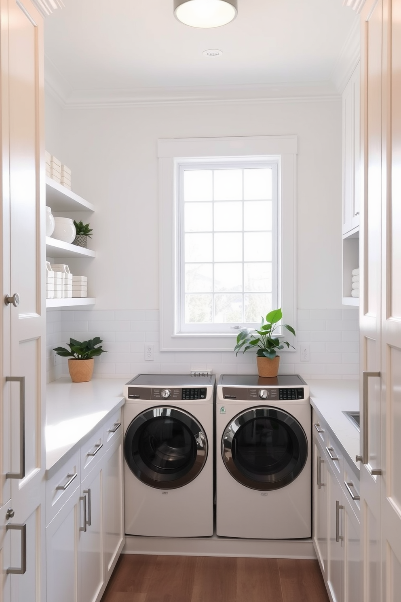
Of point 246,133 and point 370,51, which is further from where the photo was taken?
point 246,133

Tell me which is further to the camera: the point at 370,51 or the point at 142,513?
the point at 142,513

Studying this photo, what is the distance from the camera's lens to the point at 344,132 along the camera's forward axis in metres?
2.92

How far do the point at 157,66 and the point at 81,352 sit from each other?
1892mm

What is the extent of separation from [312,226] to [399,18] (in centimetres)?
212

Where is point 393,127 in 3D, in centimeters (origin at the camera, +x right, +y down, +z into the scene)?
(49, -44, 120)

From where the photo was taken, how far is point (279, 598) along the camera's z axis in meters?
2.41

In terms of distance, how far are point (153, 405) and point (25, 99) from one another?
1.86 m

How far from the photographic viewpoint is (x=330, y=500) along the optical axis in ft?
7.37

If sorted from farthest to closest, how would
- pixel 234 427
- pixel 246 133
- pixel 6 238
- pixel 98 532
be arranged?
pixel 246 133
pixel 234 427
pixel 98 532
pixel 6 238

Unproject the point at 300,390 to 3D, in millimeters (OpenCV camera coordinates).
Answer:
(592, 525, 2771)

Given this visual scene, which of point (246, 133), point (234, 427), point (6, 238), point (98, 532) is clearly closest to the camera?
point (6, 238)

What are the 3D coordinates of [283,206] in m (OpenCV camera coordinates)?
(0.58, -0.65, 3.24)

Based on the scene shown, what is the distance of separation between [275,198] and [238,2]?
137 cm

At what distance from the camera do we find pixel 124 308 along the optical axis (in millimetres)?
3342

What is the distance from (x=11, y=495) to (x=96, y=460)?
990mm

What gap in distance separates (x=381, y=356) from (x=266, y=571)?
6.33ft

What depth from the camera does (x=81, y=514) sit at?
2006 mm

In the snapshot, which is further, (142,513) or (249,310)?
(249,310)

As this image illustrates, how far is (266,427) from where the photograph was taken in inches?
108

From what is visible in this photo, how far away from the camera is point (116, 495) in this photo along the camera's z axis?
8.64 ft

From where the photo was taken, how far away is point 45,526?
156cm

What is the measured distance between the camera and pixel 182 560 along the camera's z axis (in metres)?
2.77
